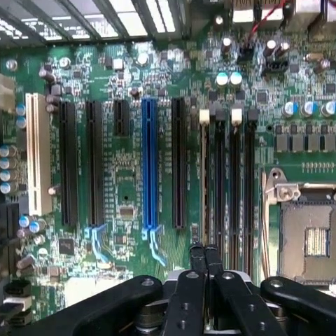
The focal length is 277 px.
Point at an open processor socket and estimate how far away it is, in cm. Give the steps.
Location: (319, 239)
Endpoints: (316, 285), (318, 203)
Size in the image = sqrt((318 - 316)^2 + (285 - 203)^2) = 82 px
True size ≈ 5.7 cm
Distance = focal length * true size / size in the image = 277 * 5.7 / 82 = 19.3 cm
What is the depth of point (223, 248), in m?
0.194
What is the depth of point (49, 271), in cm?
20.9
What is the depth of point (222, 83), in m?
0.184
